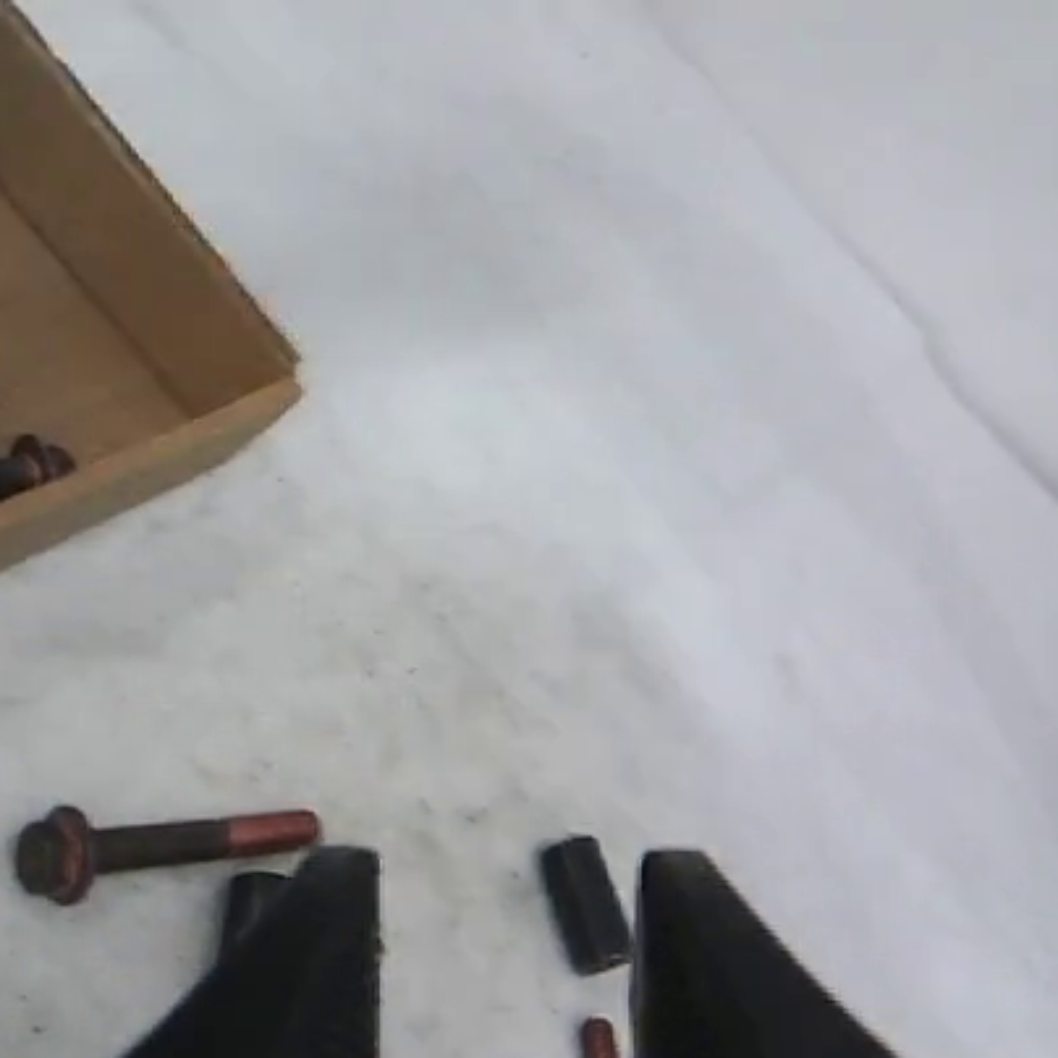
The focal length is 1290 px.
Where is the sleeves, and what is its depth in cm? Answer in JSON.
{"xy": [580, 904], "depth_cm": 34.5}
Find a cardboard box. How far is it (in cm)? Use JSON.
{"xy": [43, 501], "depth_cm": 27.3}
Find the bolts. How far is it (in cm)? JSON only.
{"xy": [163, 844], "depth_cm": 28.2}
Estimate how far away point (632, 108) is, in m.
0.69
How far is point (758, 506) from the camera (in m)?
0.54
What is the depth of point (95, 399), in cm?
35.0
